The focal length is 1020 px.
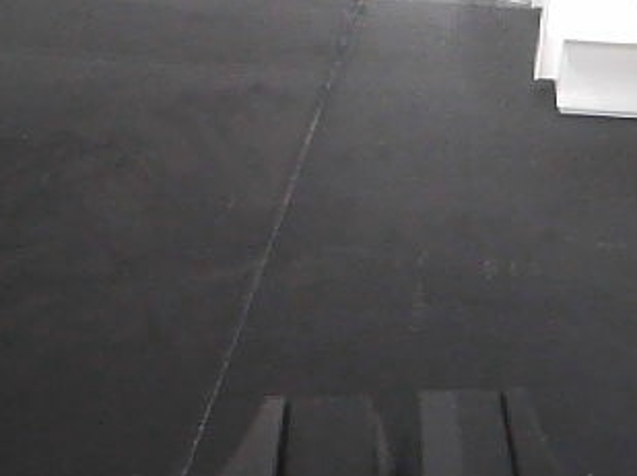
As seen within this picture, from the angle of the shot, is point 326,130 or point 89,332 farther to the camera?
point 326,130

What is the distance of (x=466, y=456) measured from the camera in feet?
0.32

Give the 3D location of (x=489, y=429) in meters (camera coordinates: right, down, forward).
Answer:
(0.017, 0.019, 0.101)

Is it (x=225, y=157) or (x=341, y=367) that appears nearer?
(x=341, y=367)

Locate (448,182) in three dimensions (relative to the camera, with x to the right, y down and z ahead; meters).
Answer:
(0.066, -0.028, 0.508)

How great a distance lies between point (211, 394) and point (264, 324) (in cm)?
4.5

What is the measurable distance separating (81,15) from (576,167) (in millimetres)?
371

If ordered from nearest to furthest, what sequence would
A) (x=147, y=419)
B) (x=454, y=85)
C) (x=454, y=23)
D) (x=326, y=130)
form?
(x=147, y=419), (x=326, y=130), (x=454, y=85), (x=454, y=23)

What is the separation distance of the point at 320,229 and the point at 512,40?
0.27 meters

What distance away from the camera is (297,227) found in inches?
18.68

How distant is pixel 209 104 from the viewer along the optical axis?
0.59 m

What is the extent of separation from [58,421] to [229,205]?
0.516 feet

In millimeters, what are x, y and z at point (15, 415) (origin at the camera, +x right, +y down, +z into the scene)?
(-106, 62, 368)

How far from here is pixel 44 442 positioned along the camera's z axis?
1.169ft

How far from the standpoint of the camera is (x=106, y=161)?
0.53 m

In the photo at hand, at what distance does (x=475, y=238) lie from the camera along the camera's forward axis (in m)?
0.46

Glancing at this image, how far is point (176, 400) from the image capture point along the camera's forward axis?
37.3 centimetres

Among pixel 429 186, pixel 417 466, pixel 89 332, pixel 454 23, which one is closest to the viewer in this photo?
pixel 417 466

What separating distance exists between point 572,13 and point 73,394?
32.5cm

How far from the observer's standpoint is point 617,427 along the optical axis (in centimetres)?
35.5

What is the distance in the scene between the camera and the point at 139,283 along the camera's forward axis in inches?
17.15

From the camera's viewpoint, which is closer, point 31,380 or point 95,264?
point 31,380

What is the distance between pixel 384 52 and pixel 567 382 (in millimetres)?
332
